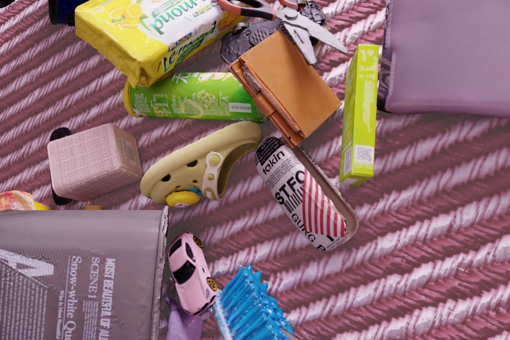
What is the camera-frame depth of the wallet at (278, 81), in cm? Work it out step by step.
Opposite edges: (251, 48), (316, 129)
Real size parallel to the image plane ≈ 13.3 cm
Size in the image = √((316 − 251)² + (129 − 48)²) = 104 px
Focal length ≈ 430 px
Depth = focal length × real size / size in the image = 430 × 13.3 / 104 = 55.0 cm
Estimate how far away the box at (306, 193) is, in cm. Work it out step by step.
Opposite edges: (263, 140), (344, 242)
Real size parallel to the image plane ≈ 16.9 cm
Size in the image = √((344 − 263)² + (242 − 140)²) = 130 px
Depth = focal length × real size / size in the image = 430 × 16.9 / 130 = 55.9 cm
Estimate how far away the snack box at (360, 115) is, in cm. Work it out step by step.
Opposite edges: (363, 44), (355, 186)
Real size parallel to the image plane ≈ 17.3 cm
Size in the image = √((363 − 355)² + (186 − 44)²) = 142 px
Depth = focal length × real size / size in the image = 430 × 17.3 / 142 = 52.4 cm
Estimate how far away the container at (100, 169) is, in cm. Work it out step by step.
Opposite edges: (49, 168), (139, 155)
Real size parallel to the image plane ≈ 14.0 cm
Size in the image = √((139 − 49)² + (168 − 155)²) = 91 px
Depth = focal length × real size / size in the image = 430 × 14.0 / 91 = 66.2 cm
